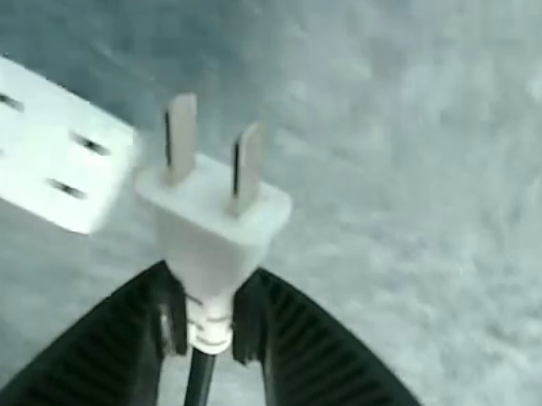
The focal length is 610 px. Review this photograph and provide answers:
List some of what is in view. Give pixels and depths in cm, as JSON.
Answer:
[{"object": "two-prong plug", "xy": [210, 196], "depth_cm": 12.1}]

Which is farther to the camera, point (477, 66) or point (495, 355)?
point (495, 355)

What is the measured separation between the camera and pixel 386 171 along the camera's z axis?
178mm

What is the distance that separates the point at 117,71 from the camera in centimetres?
16.1

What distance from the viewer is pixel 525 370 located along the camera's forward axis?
7.88 inches

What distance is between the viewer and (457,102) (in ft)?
0.576

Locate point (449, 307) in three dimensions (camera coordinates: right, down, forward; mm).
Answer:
(55, 32, 191)

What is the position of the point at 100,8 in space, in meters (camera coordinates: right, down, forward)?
(-0.044, -0.051, 0.156)

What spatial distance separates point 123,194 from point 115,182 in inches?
0.72

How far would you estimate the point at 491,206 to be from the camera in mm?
186

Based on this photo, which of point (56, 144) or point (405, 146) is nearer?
point (56, 144)

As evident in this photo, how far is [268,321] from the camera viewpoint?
0.378 ft

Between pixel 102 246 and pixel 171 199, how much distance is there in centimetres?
6.0

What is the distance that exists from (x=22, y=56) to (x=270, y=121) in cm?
6.8

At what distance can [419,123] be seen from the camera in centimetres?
17.5

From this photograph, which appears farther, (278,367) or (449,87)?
(449,87)

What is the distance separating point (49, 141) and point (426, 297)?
0.118 meters

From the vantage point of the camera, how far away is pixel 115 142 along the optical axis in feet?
0.485
